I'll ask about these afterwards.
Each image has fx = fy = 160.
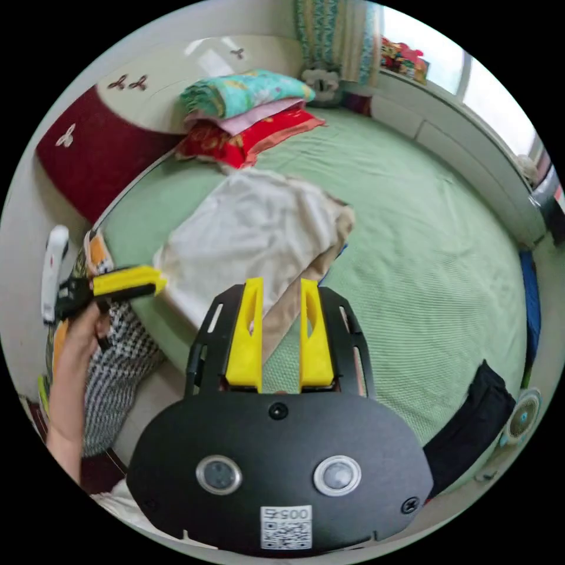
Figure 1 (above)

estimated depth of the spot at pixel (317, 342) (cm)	7.5
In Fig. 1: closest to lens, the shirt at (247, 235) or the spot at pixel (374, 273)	shirt at (247, 235)
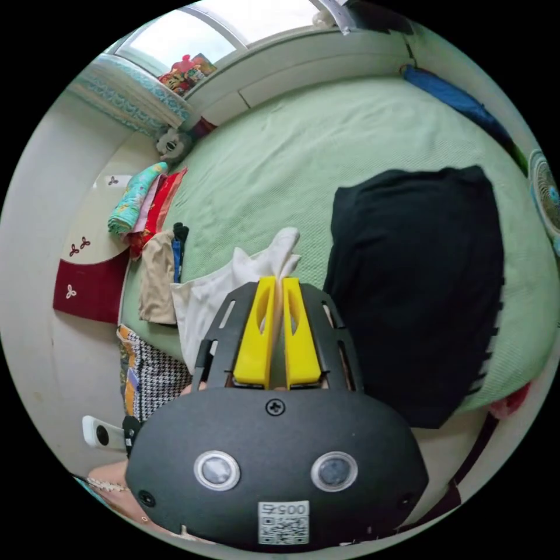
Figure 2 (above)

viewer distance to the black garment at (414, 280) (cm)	15.9
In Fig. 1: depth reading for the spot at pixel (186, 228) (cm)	28.9
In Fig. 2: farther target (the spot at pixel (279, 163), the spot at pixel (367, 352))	spot at pixel (279, 163)
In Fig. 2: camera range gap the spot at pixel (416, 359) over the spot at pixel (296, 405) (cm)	10.0
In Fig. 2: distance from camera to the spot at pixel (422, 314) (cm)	14.8
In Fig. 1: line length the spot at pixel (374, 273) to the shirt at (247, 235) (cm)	27.3
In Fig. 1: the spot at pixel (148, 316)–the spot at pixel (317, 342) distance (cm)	44.4
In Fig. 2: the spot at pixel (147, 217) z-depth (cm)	75.3
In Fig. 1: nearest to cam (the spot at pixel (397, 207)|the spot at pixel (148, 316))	spot at pixel (148, 316)
